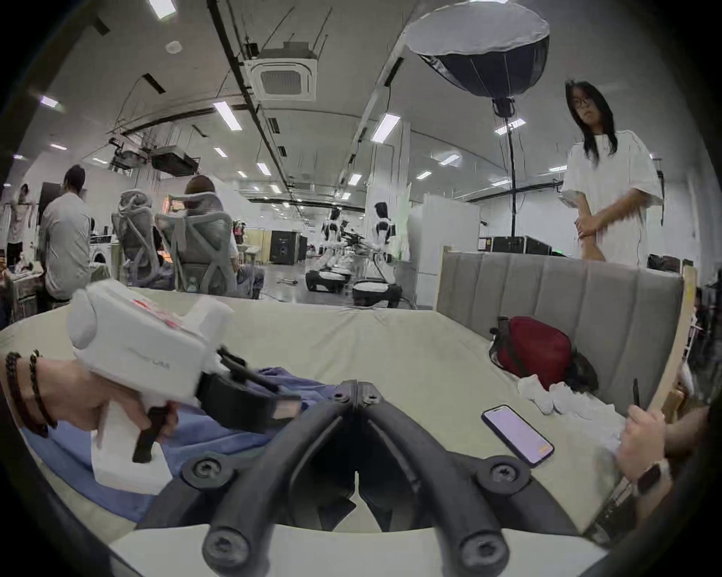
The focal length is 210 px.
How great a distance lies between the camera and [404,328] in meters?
0.822

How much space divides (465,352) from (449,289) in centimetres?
47.0

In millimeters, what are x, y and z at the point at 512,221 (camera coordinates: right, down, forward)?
(953, -424, 1085)

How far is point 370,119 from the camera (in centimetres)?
503.5

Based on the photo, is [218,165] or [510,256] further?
[218,165]

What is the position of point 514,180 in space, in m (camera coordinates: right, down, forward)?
(1.000, -0.711, 1.046)

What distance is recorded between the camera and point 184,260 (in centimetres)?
95.6

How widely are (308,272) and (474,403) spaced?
3580mm

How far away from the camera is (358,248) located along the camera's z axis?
3.530 m

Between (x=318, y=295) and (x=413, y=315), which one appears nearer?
(x=413, y=315)

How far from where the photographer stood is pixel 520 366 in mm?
450

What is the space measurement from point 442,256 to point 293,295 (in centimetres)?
260.5

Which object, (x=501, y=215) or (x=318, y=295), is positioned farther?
(x=501, y=215)

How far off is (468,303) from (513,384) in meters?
0.500

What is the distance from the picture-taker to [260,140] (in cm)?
511.3

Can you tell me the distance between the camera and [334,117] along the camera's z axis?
16.461 ft

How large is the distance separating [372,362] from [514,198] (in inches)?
52.74

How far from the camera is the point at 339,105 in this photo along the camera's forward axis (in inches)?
175.98

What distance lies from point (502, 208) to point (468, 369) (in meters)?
7.768

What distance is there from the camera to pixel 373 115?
4854 millimetres

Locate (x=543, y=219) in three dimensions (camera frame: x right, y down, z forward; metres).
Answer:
(5.187, -1.968, 4.404)

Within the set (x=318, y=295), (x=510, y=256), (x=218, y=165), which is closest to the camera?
(x=510, y=256)

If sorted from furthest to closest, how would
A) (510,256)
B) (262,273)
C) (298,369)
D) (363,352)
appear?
(262,273), (510,256), (363,352), (298,369)
